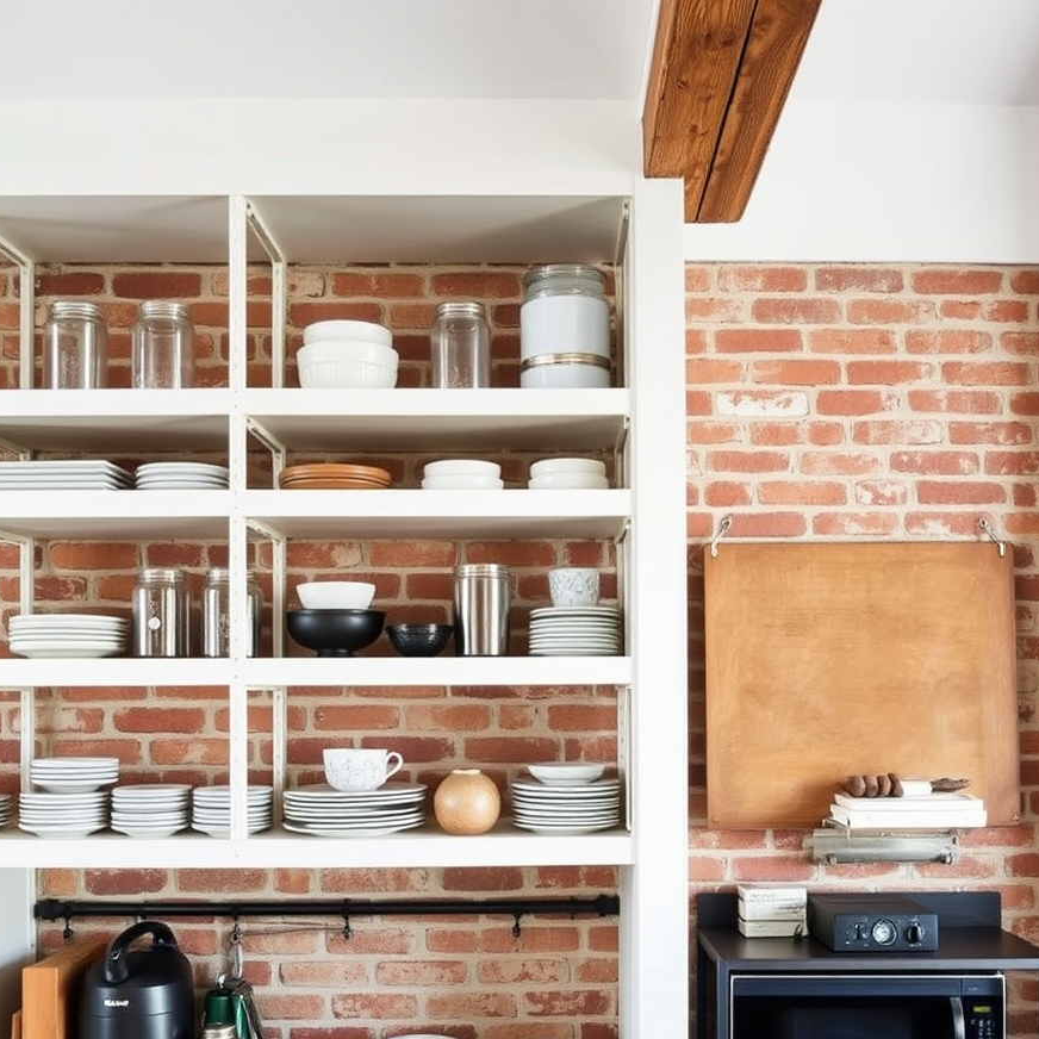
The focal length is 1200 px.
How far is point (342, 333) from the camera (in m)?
2.43
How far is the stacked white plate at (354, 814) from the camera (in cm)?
242.8
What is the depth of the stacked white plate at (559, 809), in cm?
245.5
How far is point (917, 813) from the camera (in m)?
2.62
